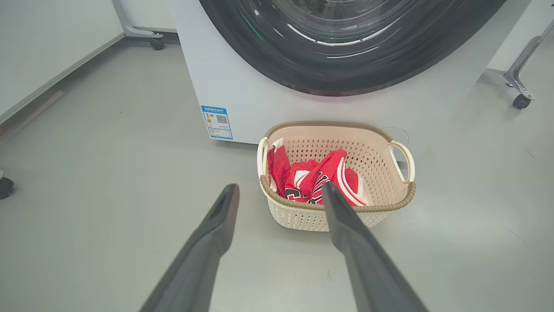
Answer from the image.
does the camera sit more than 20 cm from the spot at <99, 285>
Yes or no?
Yes
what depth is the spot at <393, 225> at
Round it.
47 cm
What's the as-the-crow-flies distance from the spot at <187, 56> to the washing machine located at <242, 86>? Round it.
14 cm
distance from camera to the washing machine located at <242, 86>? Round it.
50 cm
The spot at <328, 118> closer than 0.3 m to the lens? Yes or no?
No
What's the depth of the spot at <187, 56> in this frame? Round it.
47 cm
